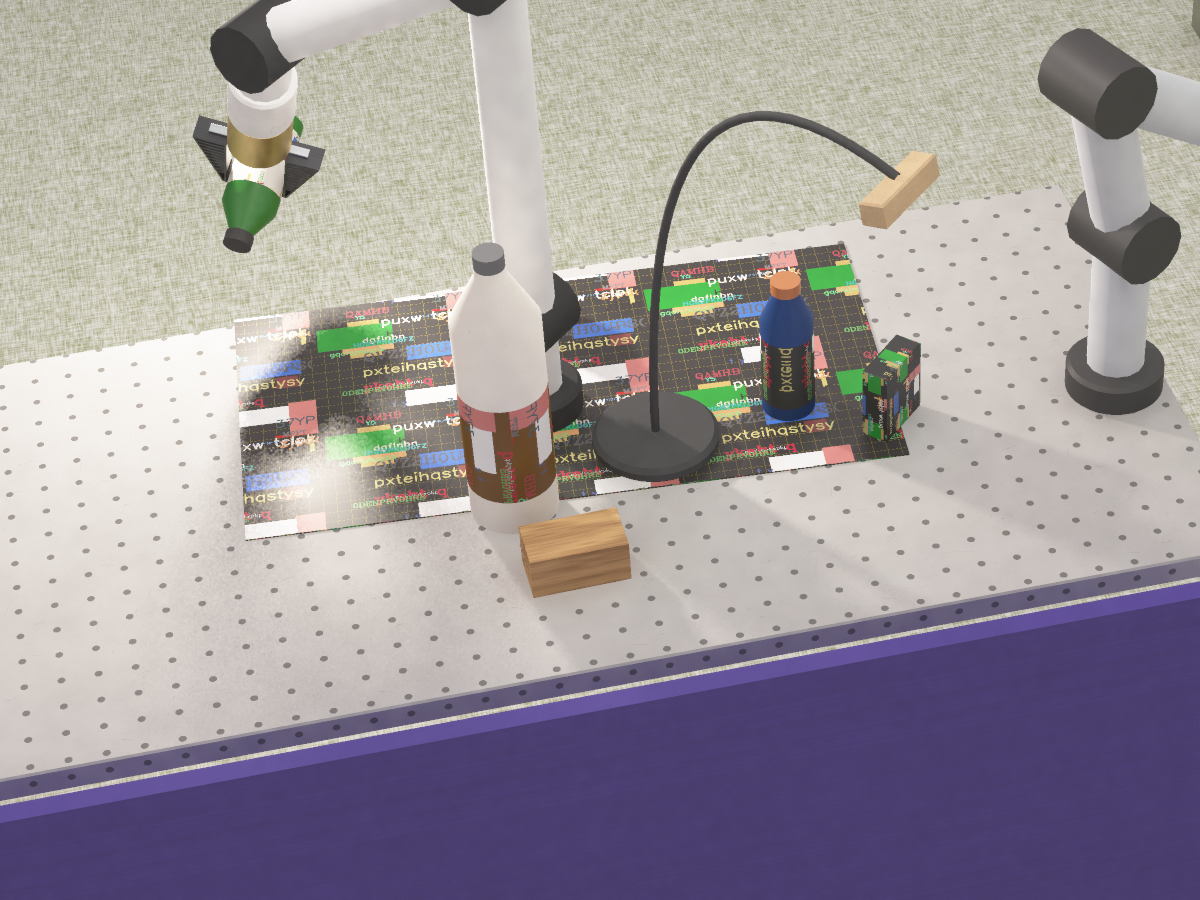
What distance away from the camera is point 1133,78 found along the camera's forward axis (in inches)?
107.28

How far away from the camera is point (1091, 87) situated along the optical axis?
107.21 inches

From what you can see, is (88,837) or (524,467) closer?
(88,837)

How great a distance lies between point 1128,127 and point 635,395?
0.58 m

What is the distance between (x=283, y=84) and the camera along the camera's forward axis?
2892 millimetres

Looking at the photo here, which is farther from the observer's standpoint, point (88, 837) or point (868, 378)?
point (868, 378)

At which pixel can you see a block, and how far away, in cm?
(575, 552), 283.1 cm

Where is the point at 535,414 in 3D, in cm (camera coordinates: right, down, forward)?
(-6.1, -3.4, 283.8)

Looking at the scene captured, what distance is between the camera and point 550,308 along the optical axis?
2959 mm

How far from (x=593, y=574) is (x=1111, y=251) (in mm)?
585

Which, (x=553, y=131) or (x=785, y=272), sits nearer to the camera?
(x=785, y=272)

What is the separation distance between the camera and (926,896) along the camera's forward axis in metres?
2.84

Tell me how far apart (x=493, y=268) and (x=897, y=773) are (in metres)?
0.59

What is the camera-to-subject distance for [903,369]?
116.55 inches

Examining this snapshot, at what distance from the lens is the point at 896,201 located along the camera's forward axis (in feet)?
8.47

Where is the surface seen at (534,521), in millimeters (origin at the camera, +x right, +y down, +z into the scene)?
(-64, 70, 2917)

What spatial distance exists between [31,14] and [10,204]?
1.735 ft

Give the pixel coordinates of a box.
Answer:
(891,387)

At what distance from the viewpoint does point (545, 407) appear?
285.0 centimetres
